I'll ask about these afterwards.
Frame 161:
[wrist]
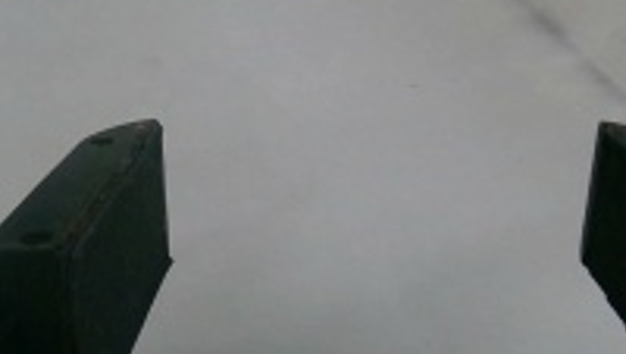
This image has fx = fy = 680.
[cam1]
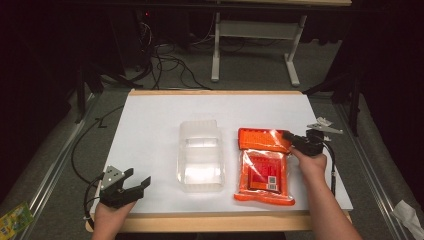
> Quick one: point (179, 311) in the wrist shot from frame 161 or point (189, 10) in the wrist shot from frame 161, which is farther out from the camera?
point (189, 10) in the wrist shot from frame 161
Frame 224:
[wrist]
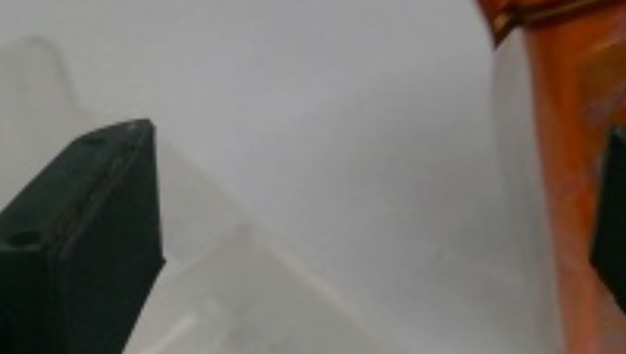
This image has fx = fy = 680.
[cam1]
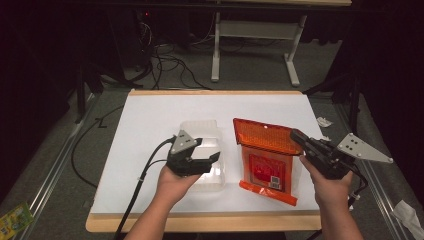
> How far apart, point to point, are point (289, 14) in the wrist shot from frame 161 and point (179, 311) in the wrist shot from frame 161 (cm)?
11.0
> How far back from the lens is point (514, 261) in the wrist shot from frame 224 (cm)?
30.9
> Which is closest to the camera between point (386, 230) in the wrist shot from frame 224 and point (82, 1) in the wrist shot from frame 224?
point (386, 230) in the wrist shot from frame 224
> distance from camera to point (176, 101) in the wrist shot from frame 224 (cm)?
35.4
